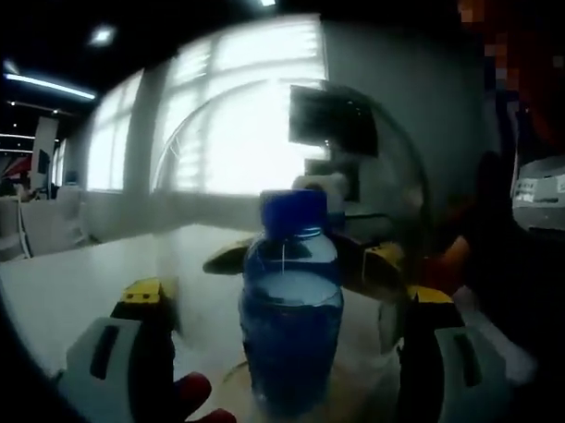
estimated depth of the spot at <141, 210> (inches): 69
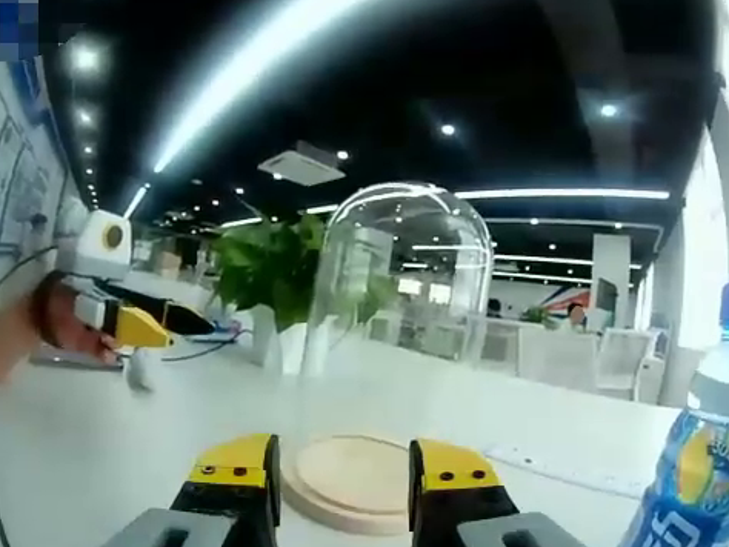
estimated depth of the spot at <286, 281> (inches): 21
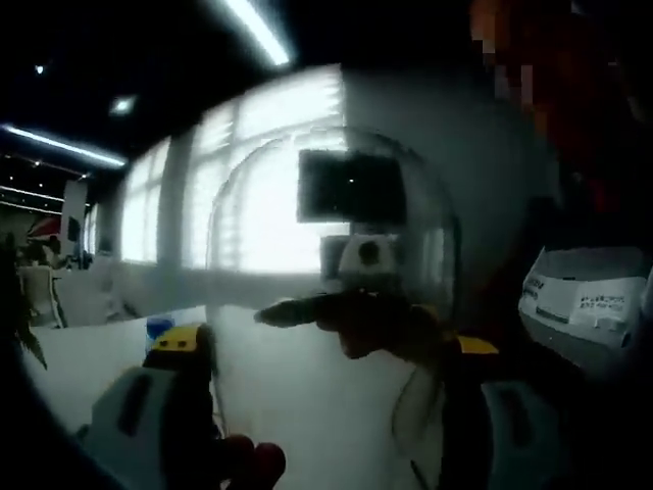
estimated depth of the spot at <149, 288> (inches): 80
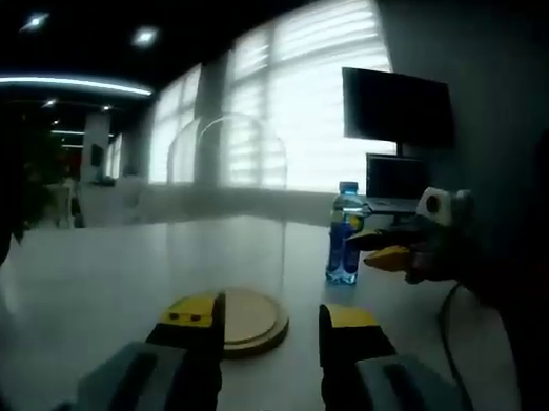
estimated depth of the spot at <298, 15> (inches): 67
